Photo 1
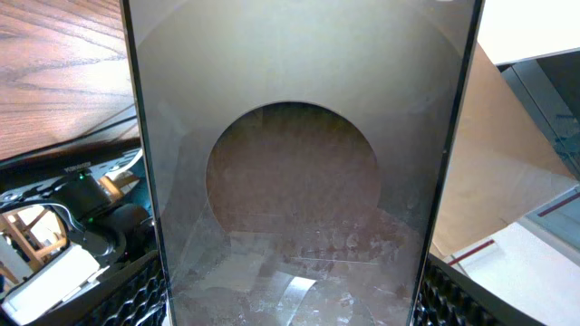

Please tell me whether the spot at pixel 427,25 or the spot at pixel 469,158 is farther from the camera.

spot at pixel 469,158

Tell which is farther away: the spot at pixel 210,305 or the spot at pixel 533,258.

spot at pixel 533,258

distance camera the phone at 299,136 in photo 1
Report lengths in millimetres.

75

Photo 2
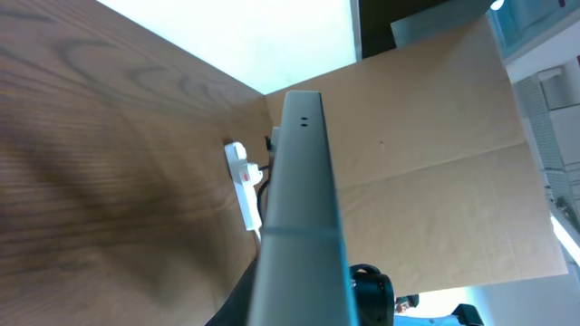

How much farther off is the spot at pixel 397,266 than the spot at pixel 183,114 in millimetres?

419

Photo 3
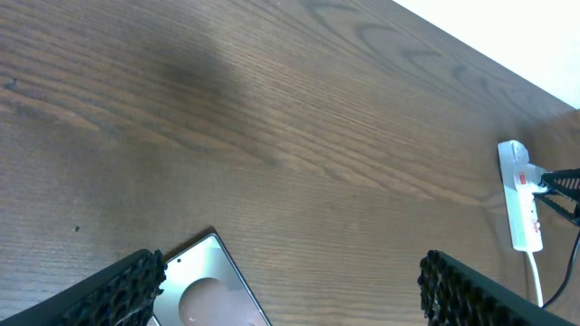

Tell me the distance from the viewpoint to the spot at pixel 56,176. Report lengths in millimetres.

239

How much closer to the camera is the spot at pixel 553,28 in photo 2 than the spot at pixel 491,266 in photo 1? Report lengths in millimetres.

517

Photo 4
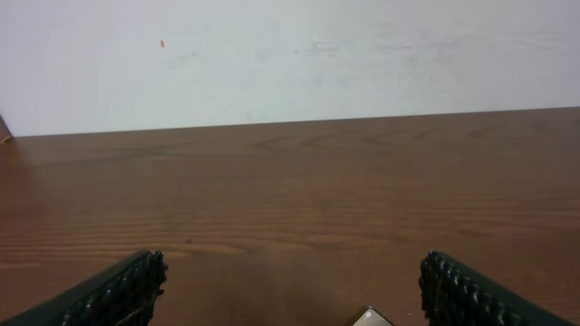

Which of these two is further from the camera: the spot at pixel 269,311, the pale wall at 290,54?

pale wall at 290,54

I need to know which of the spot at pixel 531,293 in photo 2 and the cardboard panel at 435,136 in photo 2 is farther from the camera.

spot at pixel 531,293 in photo 2

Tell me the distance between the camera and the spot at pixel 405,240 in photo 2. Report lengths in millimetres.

969

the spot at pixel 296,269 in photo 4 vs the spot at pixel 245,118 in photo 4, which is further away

spot at pixel 245,118 in photo 4

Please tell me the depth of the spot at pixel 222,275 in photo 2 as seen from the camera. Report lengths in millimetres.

540

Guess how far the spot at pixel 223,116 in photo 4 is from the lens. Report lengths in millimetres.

606

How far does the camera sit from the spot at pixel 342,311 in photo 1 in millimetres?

90

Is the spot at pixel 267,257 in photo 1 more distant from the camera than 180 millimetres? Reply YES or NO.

NO

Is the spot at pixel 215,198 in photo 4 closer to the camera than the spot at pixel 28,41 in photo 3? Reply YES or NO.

NO

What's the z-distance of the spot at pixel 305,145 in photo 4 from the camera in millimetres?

529

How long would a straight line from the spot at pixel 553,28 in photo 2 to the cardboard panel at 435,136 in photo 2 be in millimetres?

1911

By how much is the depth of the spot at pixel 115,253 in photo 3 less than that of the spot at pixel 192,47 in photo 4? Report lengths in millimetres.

288

